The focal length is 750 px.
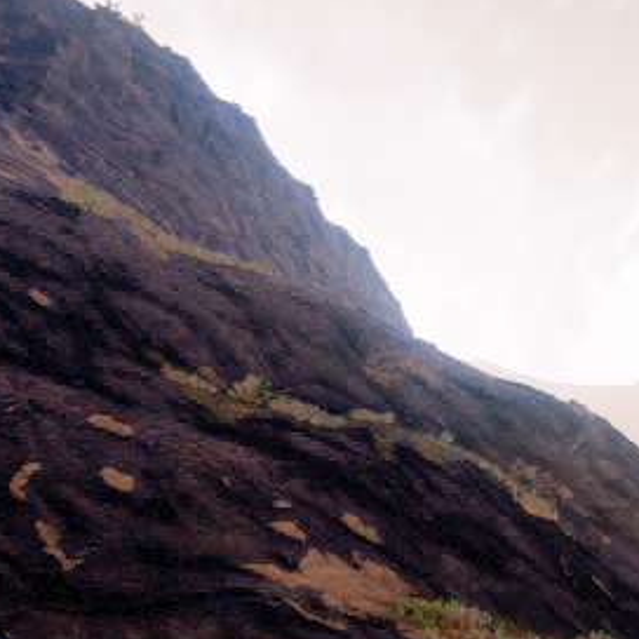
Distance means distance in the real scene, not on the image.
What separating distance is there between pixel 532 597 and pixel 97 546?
5.04 m

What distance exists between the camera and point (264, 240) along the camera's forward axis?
3407 cm

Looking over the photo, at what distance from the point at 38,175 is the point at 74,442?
11.5 metres

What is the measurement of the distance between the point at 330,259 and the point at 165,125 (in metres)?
11.8

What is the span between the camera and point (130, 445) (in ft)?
28.3

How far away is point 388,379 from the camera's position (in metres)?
14.5

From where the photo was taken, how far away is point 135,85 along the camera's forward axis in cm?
3446

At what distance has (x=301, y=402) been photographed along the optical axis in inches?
481

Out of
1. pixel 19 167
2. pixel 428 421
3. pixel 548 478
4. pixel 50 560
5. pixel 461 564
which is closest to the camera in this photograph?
pixel 50 560

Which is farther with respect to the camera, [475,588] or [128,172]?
[128,172]

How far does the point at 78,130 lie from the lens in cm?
2900

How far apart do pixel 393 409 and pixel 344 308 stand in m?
3.22

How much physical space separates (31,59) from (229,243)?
933 cm

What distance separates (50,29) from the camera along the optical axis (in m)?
33.0

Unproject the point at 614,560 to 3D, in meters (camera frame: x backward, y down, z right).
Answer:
(-11.21, 3.89, 4.80)

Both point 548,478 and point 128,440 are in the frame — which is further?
point 548,478

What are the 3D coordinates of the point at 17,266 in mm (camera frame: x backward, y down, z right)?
(-12619, -599, -4330)

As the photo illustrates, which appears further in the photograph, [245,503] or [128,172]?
[128,172]

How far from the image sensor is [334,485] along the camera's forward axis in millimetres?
9025

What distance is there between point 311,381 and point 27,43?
76.2ft

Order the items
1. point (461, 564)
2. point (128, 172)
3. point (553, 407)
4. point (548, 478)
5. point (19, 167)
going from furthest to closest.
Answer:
point (128, 172) → point (19, 167) → point (553, 407) → point (548, 478) → point (461, 564)

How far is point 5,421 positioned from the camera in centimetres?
850

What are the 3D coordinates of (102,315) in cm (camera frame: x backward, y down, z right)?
(-1216, 9, -309)
